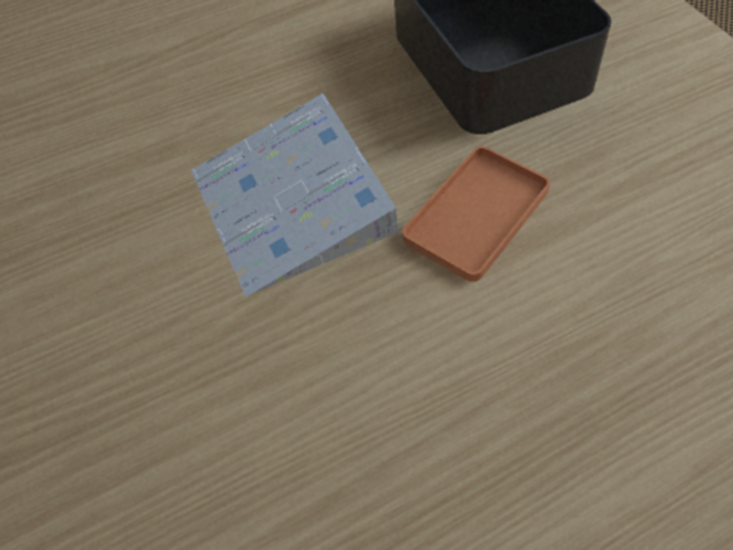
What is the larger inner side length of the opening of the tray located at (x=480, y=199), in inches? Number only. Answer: 4.2
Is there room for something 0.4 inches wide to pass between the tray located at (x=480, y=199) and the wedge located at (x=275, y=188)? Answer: no
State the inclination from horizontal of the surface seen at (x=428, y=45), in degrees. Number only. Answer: 90
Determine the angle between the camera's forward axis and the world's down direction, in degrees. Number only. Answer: 33
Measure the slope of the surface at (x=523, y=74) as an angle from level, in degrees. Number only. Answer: 90
